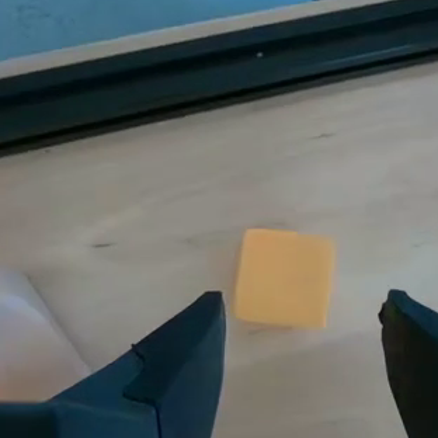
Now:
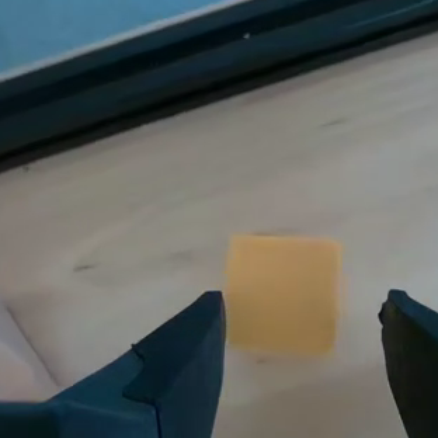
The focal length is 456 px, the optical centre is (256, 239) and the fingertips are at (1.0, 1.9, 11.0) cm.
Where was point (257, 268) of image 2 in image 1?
[267, 259]
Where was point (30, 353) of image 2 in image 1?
[54, 319]
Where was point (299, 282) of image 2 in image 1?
[302, 271]
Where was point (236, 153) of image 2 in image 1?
[239, 155]
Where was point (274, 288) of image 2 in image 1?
[282, 275]
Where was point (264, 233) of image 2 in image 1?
[266, 226]
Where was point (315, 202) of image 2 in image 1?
[304, 202]
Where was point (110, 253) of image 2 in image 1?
[124, 234]
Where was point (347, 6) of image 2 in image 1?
[343, 40]
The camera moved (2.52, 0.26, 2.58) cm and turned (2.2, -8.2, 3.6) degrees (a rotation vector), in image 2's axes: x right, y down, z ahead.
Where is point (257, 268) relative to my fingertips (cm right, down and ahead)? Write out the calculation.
In image 1: (267, 259)
Lens distortion: small
Corrected for the turn = (267, 259) rotated by (-2.2, 8.2, -3.6) degrees = (335, 274)
Parallax in x = 335 - 257 = 78 px
Pixels from centre = 335 - 256 = 79 px
Depth = (focal length * move right - pixels from centre * move ahead) / parallax = (456 * 2.52 - 79 * 2.58) / 78 = (1149.12 - 203.82) / 78 = 945.3 / 78 = 12.1 cm
Right of the camera = (x - centre x) * depth / focal length = (257 - 256) * 12.1 / 456 = 0.0 cm
Down from the camera = (y - centre y) * depth / focal length = (268 - 239) * 12.1 / 456 = 0.8 cm
From the fingertips = (right, down, depth) - fingertips = (0.0, 0.8, 12.1) - (1.0, 1.9, 11.0) = (-1.0, -1.1, 1.1) cm
If I closed now, would that point be between the fingertips? maybe
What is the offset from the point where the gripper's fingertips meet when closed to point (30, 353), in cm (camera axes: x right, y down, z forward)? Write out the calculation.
In image 1: (54, 319)
Lens distortion: small
Corrected for the turn = (54, 319) rotated by (-2.2, 8.2, -3.6) degrees = (132, 343)
Parallax in x = 132 - 30 = 102 px
Pixels from centre = 132 - 256 = -124 px
Depth = (focal length * move right - pixels from centre * move ahead) / parallax = (456 * 2.52 - (-124) * 2.58) / 102 = (1149.12 - (-319.92)) / 102 = 1469.04 / 102 = 14.4 cm
Right of the camera = (x - centre x) * depth / focal length = (30 - 256) * 14.4 / 456 = -7.1 cm
Down from the camera = (y - centre y) * depth / focal length = (353 - 239) * 14.4 / 456 = 3.6 cm
From the fingertips = (right, down, depth) - fingertips = (-7.1, 3.6, 14.4) - (1.0, 1.9, 11.0) = (-8.1, 1.7, 3.4) cm
If I closed now, would that point be between the fingertips? no
